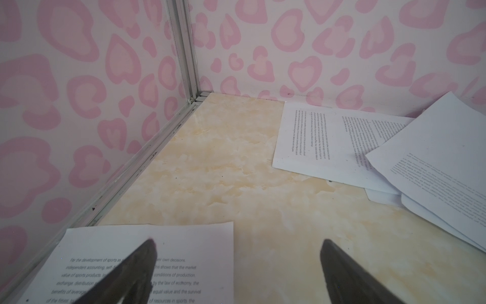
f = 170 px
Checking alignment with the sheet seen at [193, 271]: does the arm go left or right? left
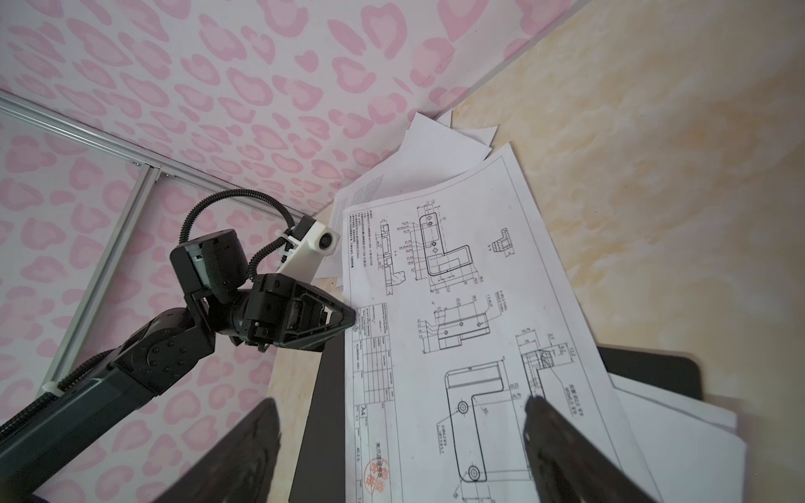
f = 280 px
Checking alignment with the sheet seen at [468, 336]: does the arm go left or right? right
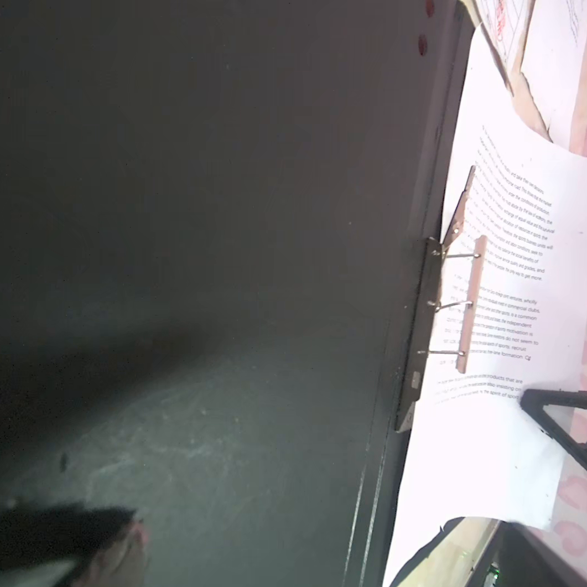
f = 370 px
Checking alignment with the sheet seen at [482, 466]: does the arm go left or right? right
